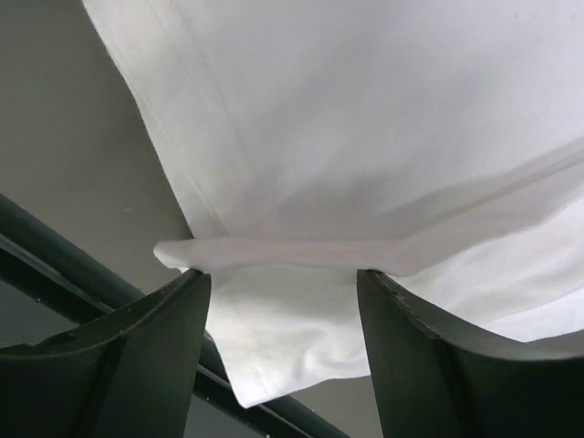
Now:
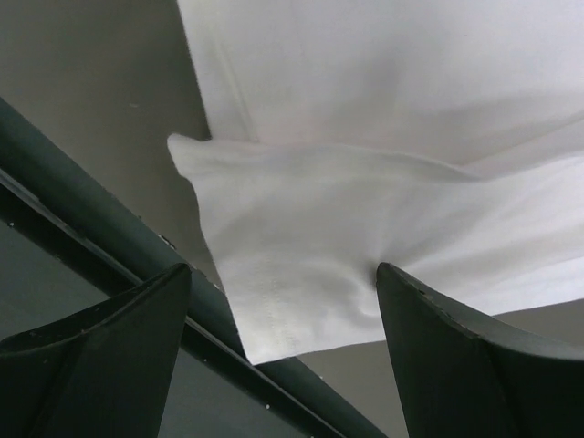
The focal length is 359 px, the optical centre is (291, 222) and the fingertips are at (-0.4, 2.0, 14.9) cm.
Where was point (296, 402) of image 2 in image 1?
[297, 430]
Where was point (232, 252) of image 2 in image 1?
[220, 319]
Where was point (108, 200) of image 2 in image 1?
[114, 274]
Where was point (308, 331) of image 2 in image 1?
[290, 379]
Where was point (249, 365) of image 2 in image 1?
[242, 407]
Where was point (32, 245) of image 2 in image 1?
[56, 314]
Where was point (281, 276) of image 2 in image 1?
[262, 337]
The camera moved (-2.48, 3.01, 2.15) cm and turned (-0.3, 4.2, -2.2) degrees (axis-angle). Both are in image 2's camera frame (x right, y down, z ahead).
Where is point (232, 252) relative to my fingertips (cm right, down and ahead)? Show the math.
Same point in image 1: (220, 319)
Lens distortion: small
Without the rotation = (220, 319) rotated by (0.3, -4.2, 2.2) degrees = (189, 315)
Disparity in y = 315 - 252 = 63 px
Pixels from centre = 315 - 222 = 93 px
Depth = (focal length * move down - pixels from centre * move ahead) / disparity = (359 * 3.01 - 93 * 2.15) / 63 = (1080.59 - 199.95) / 63 = 880.64 / 63 = 14.0 cm
Right of the camera = (x - centre x) * depth / focal length = (232 - 291) * 14.0 / 359 = -2.3 cm
Down from the camera = (y - centre y) * depth / focal length = (252 - 222) * 14.0 / 359 = 1.2 cm
Offset = (right, down, depth) - fingertips = (-2.3, 1.2, 14.0) - (-0.4, 2.0, 14.9) = (-1.9, -0.8, -0.9) cm
Between the fingers? maybe
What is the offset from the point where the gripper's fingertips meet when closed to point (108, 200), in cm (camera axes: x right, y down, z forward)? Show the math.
Same point in image 1: (114, 274)
Lens distortion: small
Without the rotation = (114, 274) rotated by (0.3, -4.2, 2.2) degrees = (78, 267)
Disparity in y = 267 - 200 = 67 px
Pixels from centre = 267 - 222 = 45 px
Depth = (focal length * move down - pixels from centre * move ahead) / disparity = (359 * 3.01 - 45 * 2.15) / 67 = (1080.59 - 96.75) / 67 = 983.84 / 67 = 14.7 cm
Right of the camera = (x - centre x) * depth / focal length = (108 - 291) * 14.7 / 359 = -7.5 cm
Down from the camera = (y - centre y) * depth / focal length = (200 - 222) * 14.7 / 359 = -0.9 cm
Offset = (right, down, depth) - fingertips = (-7.5, -0.9, 14.7) - (-0.4, 2.0, 14.9) = (-7.1, -2.9, -0.2) cm
Between the fingers? no
